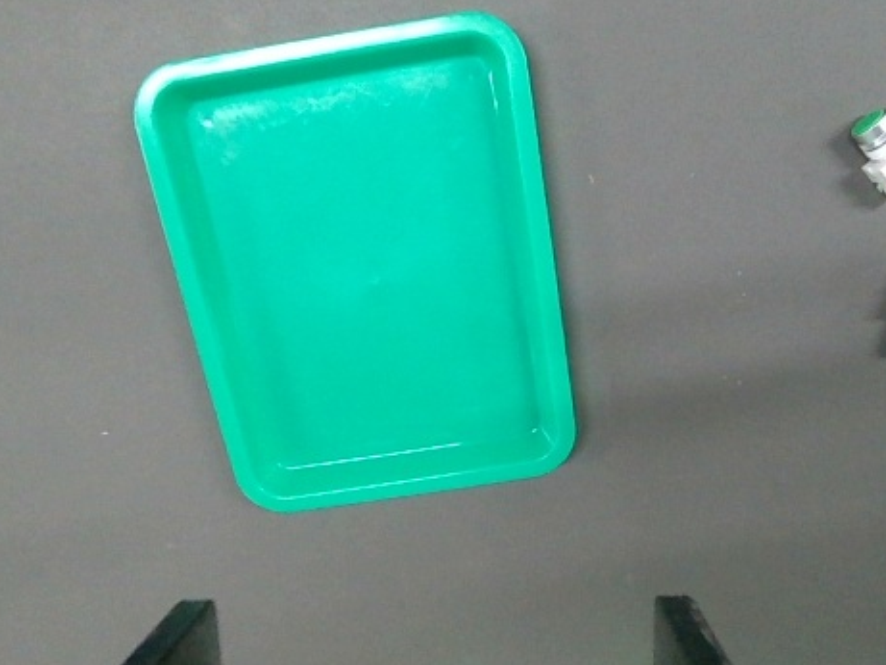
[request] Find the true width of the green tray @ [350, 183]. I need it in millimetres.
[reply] 260
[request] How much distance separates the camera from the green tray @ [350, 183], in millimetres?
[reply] 531
